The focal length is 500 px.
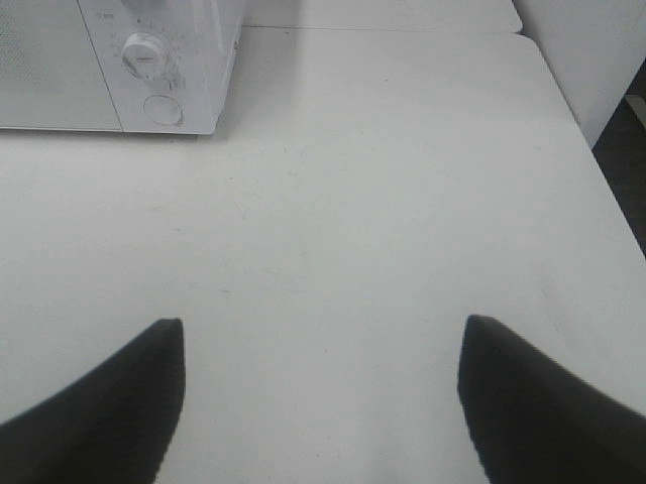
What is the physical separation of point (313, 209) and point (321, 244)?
1.69 inches

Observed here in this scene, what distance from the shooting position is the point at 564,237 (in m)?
0.462

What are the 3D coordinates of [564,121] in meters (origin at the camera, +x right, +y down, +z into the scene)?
(0.274, -0.114, 0.575)

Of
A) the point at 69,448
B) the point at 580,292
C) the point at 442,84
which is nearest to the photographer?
the point at 69,448

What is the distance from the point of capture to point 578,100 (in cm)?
58.2

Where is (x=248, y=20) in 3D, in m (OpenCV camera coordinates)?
(-0.101, -0.278, 0.698)

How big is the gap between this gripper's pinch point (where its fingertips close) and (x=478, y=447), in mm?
39

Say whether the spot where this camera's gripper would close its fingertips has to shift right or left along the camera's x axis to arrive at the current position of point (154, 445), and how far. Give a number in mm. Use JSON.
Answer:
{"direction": "left", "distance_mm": 33}

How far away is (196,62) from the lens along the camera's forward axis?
17.83 inches

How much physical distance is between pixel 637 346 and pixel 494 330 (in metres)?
0.359

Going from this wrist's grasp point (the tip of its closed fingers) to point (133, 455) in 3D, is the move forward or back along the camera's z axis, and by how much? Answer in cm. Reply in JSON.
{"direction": "back", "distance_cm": 3.1}

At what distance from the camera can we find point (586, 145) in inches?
21.60

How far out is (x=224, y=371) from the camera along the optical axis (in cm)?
37.0

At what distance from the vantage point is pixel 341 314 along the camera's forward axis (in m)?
0.402

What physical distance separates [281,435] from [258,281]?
125 mm

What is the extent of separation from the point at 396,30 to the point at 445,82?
12.7 cm

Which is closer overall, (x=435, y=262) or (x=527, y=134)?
(x=435, y=262)

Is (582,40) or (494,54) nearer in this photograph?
(582,40)

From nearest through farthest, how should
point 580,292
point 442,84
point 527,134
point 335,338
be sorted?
point 335,338 < point 580,292 < point 527,134 < point 442,84

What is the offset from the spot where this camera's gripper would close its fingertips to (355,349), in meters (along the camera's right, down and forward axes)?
(0.025, 0.065, 0.262)

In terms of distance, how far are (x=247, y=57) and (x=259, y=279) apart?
0.339 meters

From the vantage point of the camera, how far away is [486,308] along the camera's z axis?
40.9 centimetres

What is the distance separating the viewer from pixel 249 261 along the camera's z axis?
1.423ft

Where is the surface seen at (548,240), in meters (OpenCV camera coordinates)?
(0.205, 0.016, 0.459)

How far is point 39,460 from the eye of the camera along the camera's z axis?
0.209 ft

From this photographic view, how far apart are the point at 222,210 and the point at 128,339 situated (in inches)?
5.63
